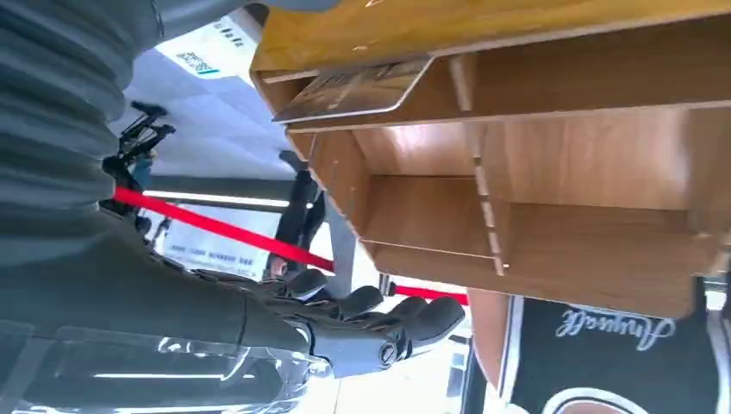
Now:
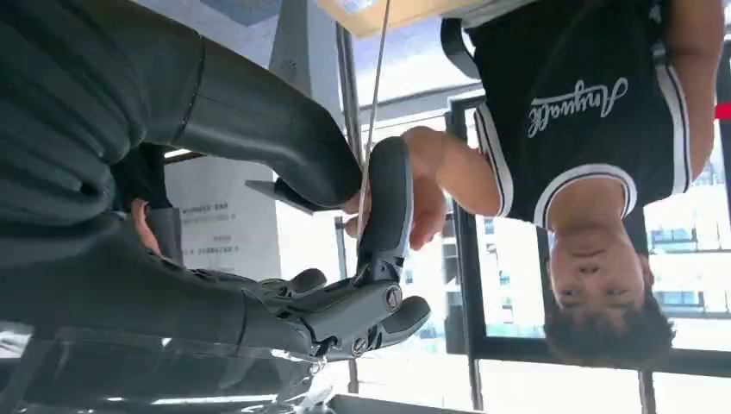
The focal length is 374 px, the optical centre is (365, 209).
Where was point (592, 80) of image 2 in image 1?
[635, 311]
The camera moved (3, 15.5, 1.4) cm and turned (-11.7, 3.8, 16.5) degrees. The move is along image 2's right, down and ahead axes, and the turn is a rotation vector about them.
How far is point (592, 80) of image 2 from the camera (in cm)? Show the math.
Match in image 1: (635, 311)
Lens distortion: small
With the camera's turn undone = (635, 311) rotated by (11.7, -3.8, -16.5) degrees = (602, 159)
Shift in y = 159 - 80 = 79 px
Pixels from centre = 159 - 209 = -50 px
Depth = (focal length * move down - pixels from centre * move ahead) / shift = (374 * 15.5 - (-50) * 1.4) / 79 = (5797 - (-70)) / 79 = 5867 / 79 = 74.3 cm
